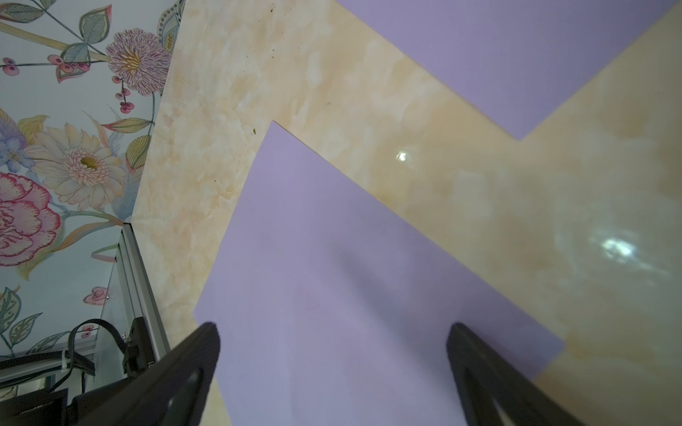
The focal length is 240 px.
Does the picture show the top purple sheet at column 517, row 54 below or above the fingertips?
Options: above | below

above

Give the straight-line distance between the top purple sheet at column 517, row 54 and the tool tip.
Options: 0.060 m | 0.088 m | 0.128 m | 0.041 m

0.128 m

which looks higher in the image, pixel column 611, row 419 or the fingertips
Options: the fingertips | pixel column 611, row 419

the fingertips

